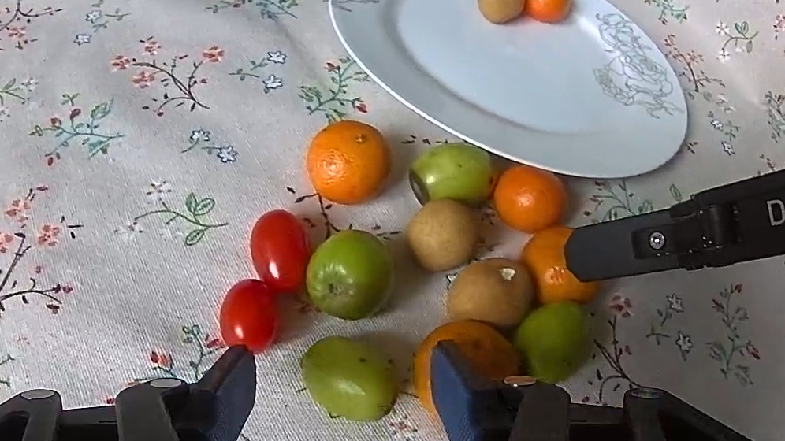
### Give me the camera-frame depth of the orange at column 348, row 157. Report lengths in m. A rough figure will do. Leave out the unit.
0.22

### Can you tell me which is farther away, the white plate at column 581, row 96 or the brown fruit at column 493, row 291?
white plate

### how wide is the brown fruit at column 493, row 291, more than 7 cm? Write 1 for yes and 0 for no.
0

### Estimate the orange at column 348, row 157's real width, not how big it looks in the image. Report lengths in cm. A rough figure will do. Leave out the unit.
3

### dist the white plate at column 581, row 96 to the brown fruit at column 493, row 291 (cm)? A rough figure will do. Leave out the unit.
15

